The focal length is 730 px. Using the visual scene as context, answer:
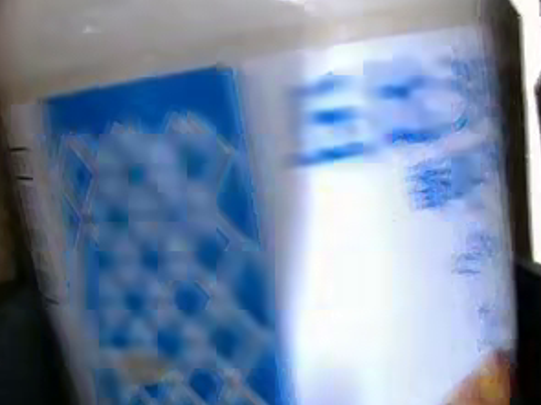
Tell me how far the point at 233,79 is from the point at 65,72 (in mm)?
17

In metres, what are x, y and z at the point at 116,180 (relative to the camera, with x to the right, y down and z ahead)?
(-0.016, -0.002, 0.072)

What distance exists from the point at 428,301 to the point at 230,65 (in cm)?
3.0

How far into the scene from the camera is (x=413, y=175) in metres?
0.07

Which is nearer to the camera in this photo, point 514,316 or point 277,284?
point 277,284

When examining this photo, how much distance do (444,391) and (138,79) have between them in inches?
1.71

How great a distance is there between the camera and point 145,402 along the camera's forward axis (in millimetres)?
75

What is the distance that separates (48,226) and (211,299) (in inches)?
0.78

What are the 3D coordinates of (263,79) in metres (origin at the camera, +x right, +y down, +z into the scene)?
(-0.001, -0.011, 0.067)

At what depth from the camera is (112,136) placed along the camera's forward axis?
0.07 meters

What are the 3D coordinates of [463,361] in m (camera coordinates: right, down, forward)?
(0.020, 0.016, 0.075)

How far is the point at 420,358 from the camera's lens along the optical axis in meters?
0.07

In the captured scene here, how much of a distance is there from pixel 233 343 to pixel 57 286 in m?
0.02

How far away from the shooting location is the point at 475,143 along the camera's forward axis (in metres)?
0.07

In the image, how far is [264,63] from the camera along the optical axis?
6.7 cm

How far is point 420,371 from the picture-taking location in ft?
0.24

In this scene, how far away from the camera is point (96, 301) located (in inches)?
3.05

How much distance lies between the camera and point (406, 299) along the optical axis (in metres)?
0.07

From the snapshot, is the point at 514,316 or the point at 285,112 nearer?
the point at 285,112
